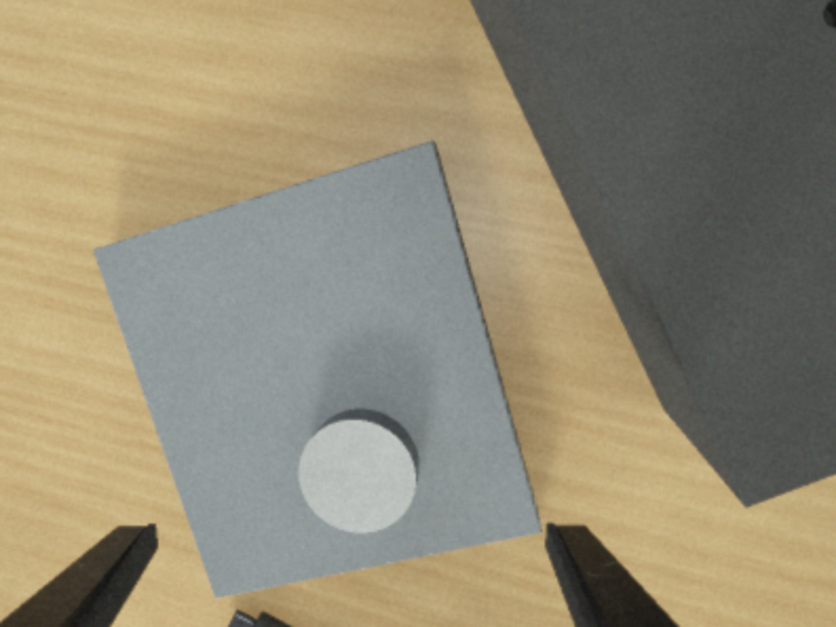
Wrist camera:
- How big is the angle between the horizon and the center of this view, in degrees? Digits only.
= 79
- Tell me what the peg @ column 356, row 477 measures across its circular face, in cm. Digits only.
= 3.0
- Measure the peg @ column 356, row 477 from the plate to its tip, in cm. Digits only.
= 1.0
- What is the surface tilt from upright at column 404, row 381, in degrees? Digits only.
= 90
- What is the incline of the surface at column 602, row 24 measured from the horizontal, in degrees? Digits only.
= 0
